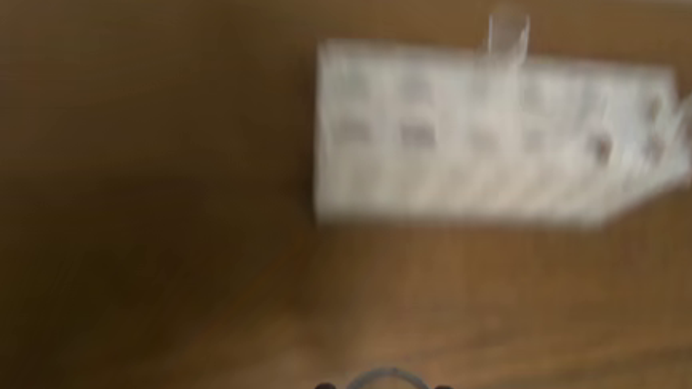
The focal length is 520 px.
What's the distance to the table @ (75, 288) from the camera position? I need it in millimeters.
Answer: 290 millimeters
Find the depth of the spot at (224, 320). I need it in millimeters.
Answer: 290 millimeters
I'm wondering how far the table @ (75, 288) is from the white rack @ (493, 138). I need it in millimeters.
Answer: 235 millimeters
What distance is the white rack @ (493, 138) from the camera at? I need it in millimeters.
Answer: 242 millimeters
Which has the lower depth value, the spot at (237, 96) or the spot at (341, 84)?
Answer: the spot at (341, 84)
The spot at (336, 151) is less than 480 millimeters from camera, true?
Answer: yes
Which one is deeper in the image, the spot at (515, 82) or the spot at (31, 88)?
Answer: the spot at (31, 88)
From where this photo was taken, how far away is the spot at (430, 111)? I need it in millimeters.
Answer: 242 millimeters
